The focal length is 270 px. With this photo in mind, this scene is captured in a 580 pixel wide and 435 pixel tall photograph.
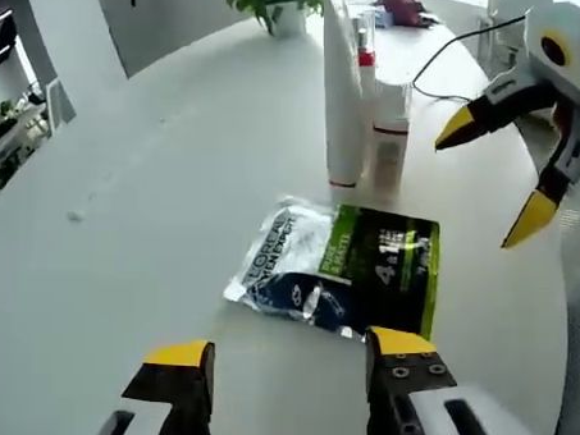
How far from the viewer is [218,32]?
1115mm

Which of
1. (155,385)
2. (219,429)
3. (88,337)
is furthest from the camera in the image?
(88,337)

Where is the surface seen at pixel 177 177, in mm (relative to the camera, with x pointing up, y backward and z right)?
(51, -321, -142)

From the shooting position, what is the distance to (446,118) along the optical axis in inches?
13.33

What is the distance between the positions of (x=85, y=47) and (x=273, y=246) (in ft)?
9.240

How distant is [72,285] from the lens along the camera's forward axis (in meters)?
0.226

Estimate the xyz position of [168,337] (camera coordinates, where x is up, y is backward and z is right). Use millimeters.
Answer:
(-97, -188, -97)

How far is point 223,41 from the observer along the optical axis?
900 millimetres

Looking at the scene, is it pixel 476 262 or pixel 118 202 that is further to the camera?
pixel 118 202

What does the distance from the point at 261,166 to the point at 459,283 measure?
239 millimetres

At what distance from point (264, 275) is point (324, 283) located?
48 millimetres

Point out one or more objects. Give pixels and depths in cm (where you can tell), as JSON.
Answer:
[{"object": "tall white tube", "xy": [339, 95], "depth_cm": 16.3}, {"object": "white table", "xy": [120, 236], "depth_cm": 26.7}, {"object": "black cable", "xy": [496, 27]}]

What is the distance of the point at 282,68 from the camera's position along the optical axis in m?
0.537

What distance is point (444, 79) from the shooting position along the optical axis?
0.437 meters

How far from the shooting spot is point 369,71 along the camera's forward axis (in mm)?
184

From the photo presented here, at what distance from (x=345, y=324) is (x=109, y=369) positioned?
20.1 centimetres

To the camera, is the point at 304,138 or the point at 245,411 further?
the point at 304,138

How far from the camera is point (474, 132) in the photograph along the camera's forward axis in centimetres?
18.2
